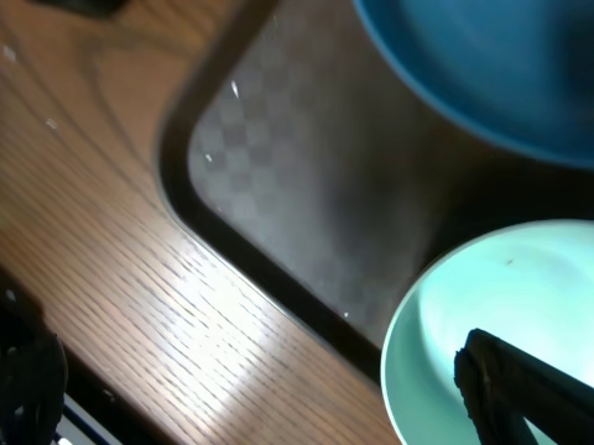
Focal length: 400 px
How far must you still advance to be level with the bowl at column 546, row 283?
Still 8.2 cm.
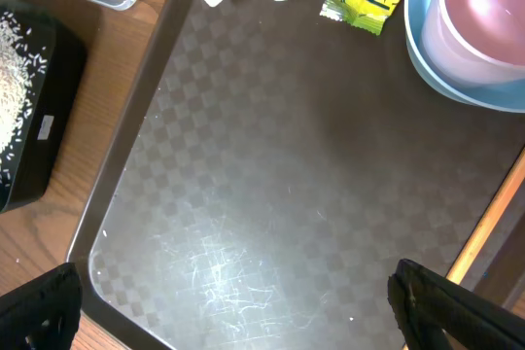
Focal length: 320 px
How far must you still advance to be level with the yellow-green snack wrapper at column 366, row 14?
Still 16.7 cm.
